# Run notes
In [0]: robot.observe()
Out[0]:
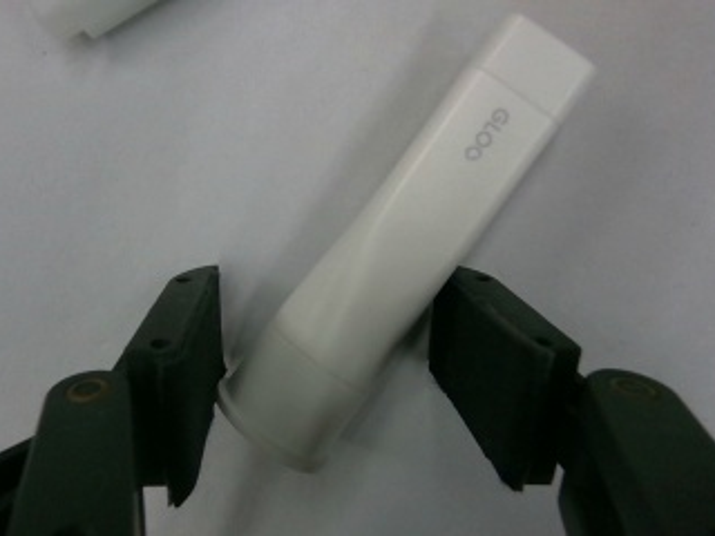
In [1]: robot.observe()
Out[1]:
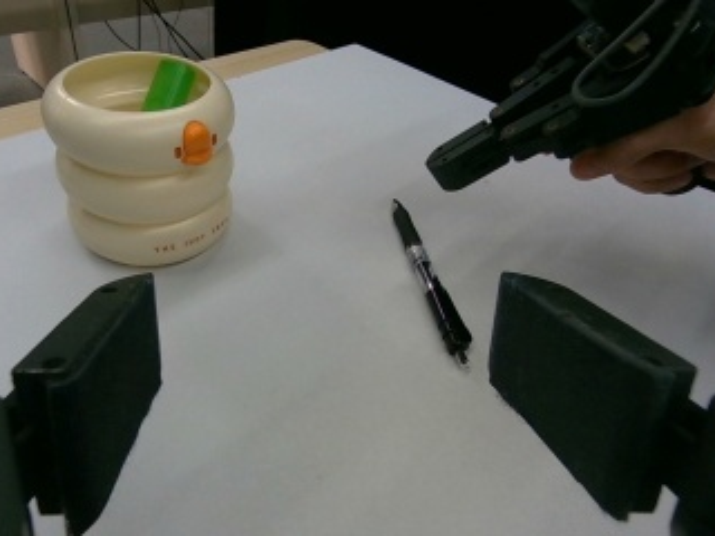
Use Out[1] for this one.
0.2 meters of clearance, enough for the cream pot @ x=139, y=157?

yes

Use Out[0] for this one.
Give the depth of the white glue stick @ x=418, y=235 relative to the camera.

0.078 meters

